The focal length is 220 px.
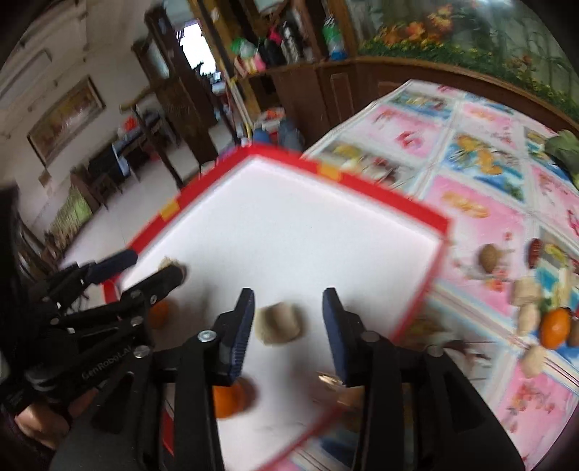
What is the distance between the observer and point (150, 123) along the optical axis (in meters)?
2.74

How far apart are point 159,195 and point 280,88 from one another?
1.75 m

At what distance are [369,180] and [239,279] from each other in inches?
5.57

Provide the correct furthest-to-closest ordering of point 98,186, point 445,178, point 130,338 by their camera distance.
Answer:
point 98,186 → point 445,178 → point 130,338

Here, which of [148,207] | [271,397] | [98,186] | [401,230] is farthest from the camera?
[98,186]

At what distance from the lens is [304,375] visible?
126mm

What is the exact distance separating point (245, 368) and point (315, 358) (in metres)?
0.05

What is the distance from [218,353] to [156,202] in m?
2.52

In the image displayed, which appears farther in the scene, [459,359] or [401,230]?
[401,230]

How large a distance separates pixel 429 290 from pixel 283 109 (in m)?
1.87

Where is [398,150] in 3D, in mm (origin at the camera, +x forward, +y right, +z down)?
(250, 146, -116)

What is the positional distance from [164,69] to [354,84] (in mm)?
3683

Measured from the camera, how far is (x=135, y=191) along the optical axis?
2.67m

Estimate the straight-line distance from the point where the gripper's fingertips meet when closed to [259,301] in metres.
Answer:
0.05

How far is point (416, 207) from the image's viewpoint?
0.518ft

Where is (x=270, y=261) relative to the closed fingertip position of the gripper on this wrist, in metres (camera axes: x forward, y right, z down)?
(0.058, -0.015, -0.017)

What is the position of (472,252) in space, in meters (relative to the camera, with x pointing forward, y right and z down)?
(0.143, 0.160, 0.012)

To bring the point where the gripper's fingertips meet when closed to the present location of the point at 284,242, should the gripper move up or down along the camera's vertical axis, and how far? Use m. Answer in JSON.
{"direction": "up", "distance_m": 0.033}

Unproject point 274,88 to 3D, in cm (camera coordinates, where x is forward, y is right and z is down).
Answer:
(173.9, -12.0, -140.6)

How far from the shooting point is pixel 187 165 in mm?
2471

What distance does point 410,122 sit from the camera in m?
0.29

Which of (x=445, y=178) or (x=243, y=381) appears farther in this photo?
(x=445, y=178)

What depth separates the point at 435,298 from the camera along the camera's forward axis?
13.5 centimetres

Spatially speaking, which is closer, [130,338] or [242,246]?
[130,338]

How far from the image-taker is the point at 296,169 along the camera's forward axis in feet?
0.81

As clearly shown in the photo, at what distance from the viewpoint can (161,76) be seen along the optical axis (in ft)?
9.39

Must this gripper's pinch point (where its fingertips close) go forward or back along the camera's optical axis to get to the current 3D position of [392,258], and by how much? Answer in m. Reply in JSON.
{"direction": "forward", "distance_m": 0.033}
